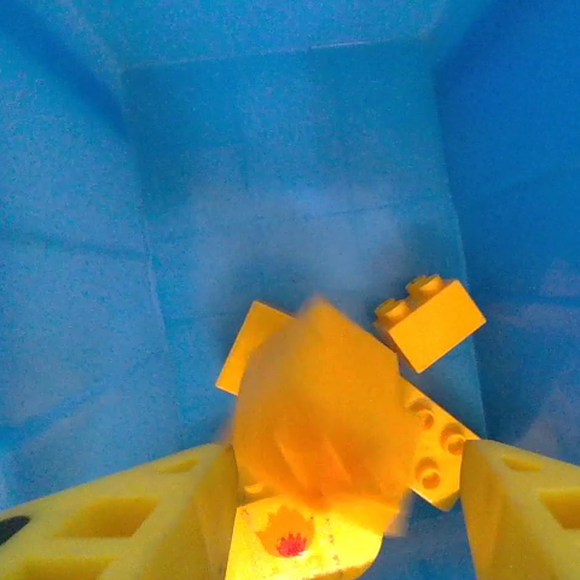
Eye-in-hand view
Q1. To place the blue bin located at (167, 163) at the yellow brick located at (424, 325), which direction across the image would it travel, left or right?
A) left
B) right
A1. B

Q2. Relative to the yellow brick located at (424, 325), is the blue bin located at (167, 163) up or down in the image?
A) up
B) down
A2. A

